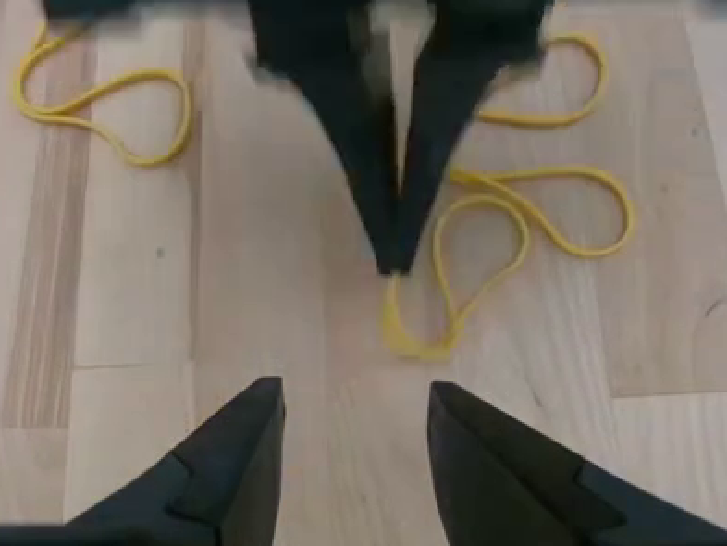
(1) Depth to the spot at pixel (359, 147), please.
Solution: 17cm
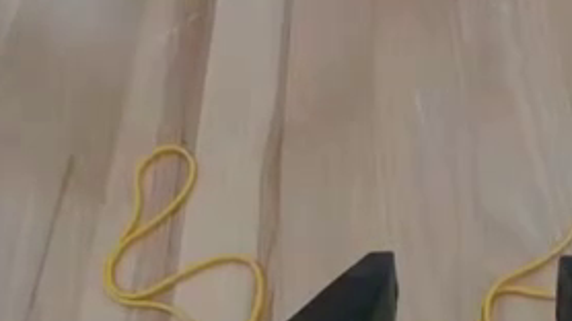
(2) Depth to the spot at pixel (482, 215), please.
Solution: 28cm
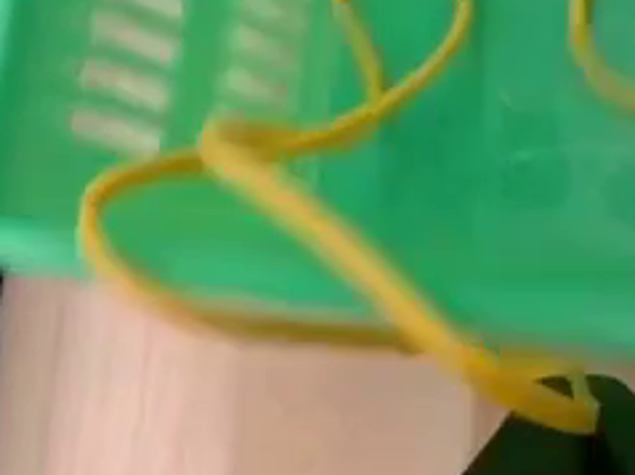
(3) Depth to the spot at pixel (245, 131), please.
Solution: 14cm
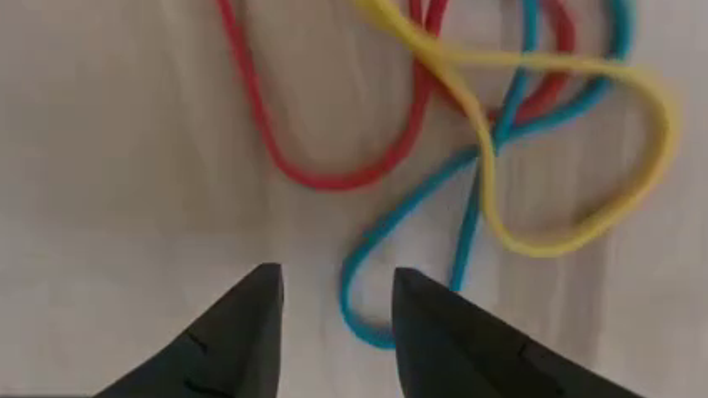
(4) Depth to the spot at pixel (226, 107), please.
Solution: 10cm
